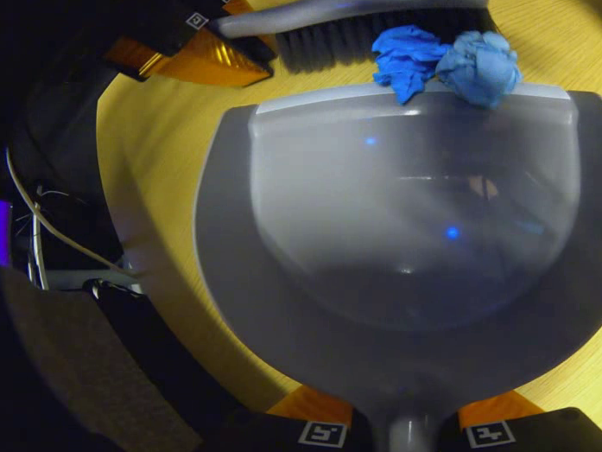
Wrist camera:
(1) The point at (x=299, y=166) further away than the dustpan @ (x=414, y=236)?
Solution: yes
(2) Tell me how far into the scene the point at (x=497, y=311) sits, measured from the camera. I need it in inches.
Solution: The point at (x=497, y=311) sits about 3.9 in away.
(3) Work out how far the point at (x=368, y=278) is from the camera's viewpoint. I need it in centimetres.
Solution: Approximately 13.1 cm.
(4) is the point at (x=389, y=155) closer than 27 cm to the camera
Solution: yes
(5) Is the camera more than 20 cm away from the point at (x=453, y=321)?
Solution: no
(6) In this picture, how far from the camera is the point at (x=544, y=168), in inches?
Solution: 3.6 in.
